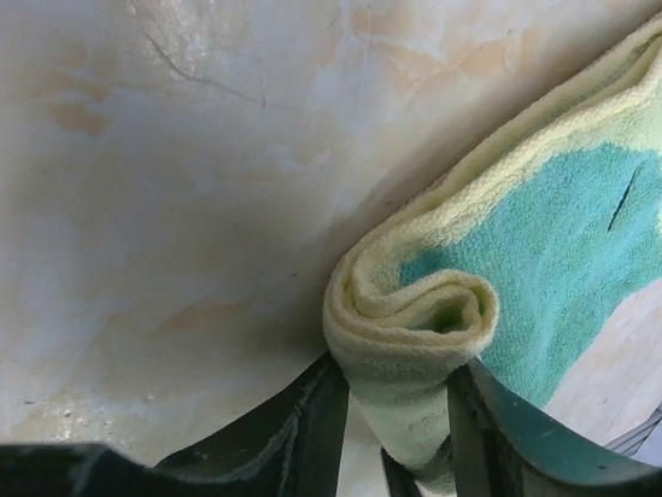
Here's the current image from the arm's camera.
Looking at the image, how far left or right of the fingertips is the yellow-and-teal towel near [640, 165]? I need it in metres. Round it. Reply in plain English. About 0.08 meters to the right.
Suppose you drive the end effector forward by 0.085 meters. Would you still come up short of the yellow-and-teal towel near [640, 165]? Return a boolean. false
